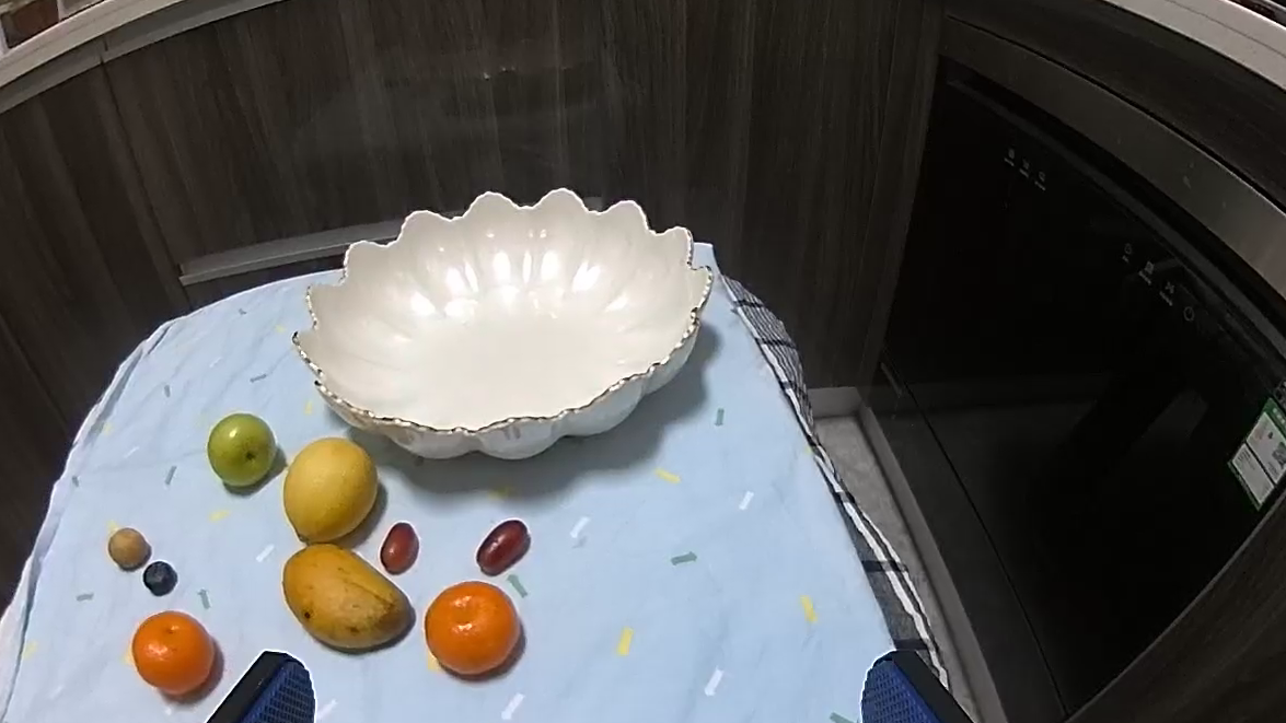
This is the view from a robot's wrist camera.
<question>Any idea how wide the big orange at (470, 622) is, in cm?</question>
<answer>4.5 cm</answer>
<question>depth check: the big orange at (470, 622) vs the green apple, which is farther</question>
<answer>the green apple</answer>
